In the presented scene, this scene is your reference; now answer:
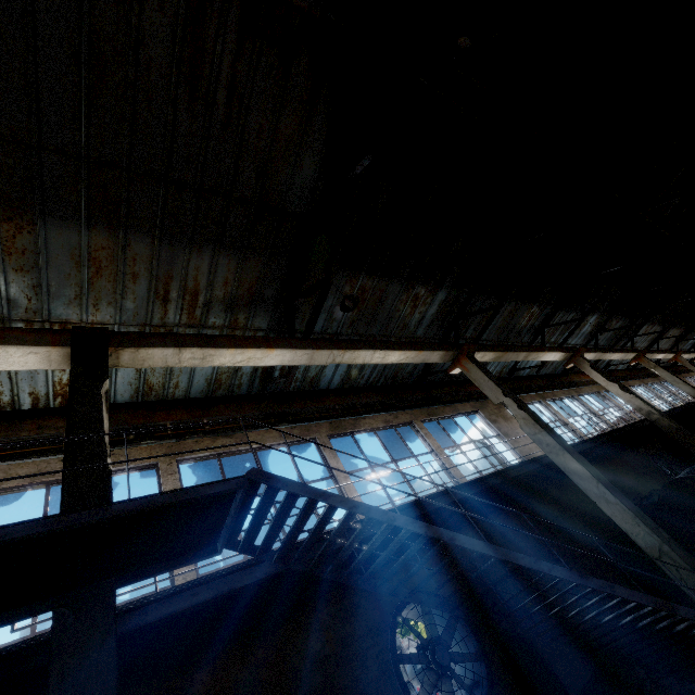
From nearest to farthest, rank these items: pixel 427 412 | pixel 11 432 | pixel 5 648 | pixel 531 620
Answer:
pixel 5 648 < pixel 11 432 < pixel 531 620 < pixel 427 412

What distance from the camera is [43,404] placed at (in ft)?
25.2

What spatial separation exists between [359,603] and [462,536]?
15.4ft

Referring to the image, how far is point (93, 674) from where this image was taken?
287cm

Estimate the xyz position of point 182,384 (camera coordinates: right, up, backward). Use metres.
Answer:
(-4.34, -0.99, -9.16)

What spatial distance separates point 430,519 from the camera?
7.71 metres

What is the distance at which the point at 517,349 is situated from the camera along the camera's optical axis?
1387 centimetres

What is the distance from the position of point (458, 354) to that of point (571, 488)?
23.3 feet

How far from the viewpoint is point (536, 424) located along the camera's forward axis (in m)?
9.43

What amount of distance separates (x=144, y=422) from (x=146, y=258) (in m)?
3.99

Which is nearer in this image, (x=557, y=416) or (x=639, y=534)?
(x=639, y=534)

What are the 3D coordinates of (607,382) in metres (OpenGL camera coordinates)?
(11.74, -1.59, -15.68)

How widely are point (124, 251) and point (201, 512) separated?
5.57m

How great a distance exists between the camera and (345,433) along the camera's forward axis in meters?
10.8

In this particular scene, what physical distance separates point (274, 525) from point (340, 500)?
2.62 ft

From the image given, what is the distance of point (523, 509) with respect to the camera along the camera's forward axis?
436 inches

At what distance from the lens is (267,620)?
605 centimetres

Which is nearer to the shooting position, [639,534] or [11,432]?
[11,432]

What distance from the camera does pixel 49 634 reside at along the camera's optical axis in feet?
11.0

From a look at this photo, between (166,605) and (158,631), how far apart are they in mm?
980

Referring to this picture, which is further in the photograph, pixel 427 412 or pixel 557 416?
pixel 557 416

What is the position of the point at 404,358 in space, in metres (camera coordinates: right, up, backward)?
(1.67, -0.33, -10.17)

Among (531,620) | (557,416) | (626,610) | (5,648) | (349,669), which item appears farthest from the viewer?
(557,416)
